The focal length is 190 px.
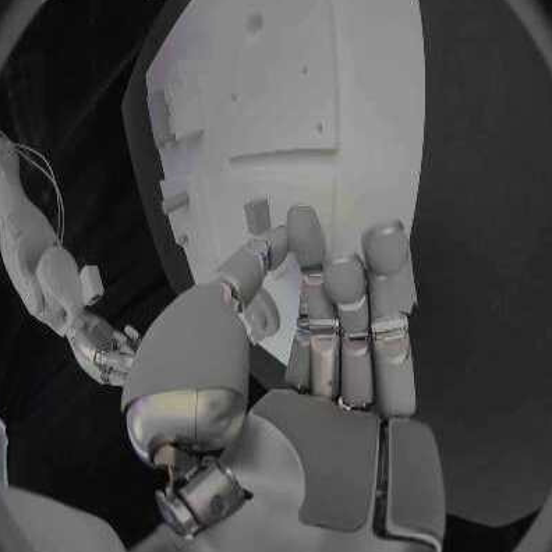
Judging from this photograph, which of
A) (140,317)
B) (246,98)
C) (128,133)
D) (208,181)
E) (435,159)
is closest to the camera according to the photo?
(435,159)

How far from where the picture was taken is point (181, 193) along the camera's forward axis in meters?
0.223

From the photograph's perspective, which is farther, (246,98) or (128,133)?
(128,133)

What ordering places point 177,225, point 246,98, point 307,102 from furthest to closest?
point 177,225, point 246,98, point 307,102

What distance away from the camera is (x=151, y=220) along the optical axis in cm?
47.6

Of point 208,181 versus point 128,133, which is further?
point 128,133

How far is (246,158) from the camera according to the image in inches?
6.19

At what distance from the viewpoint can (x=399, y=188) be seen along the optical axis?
9.2cm

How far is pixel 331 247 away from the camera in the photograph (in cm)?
12.9

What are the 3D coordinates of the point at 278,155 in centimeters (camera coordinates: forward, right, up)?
(13.7, 0.1, 7.5)

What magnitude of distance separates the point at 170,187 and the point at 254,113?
20.0cm

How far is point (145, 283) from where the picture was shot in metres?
1.257

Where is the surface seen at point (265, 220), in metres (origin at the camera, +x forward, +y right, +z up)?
(0.152, -0.009, 0.036)

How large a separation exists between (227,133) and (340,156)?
105mm

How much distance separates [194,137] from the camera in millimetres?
191

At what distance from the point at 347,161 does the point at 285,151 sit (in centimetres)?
4.8

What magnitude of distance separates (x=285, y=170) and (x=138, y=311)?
1546mm

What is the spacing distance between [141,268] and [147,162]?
3.599 ft

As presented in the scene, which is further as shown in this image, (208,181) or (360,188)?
(208,181)

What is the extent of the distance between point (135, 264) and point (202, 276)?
1.182 m

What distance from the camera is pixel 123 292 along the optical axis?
1135mm

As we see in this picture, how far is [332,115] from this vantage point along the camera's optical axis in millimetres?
94

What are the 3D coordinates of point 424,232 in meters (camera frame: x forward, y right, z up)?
(0.094, 0.091, 0.022)
